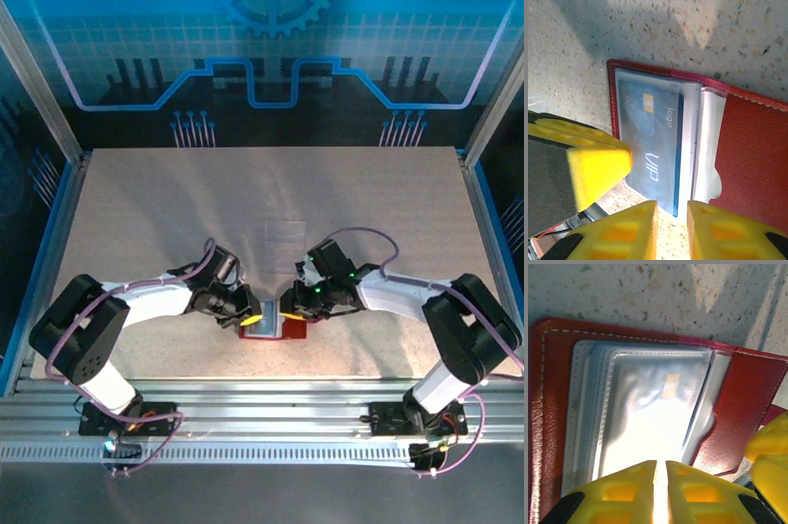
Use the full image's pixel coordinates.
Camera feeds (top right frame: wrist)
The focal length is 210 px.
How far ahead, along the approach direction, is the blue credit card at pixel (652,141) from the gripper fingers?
roughly 4.9 cm
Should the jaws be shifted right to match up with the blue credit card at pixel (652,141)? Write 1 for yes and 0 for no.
0
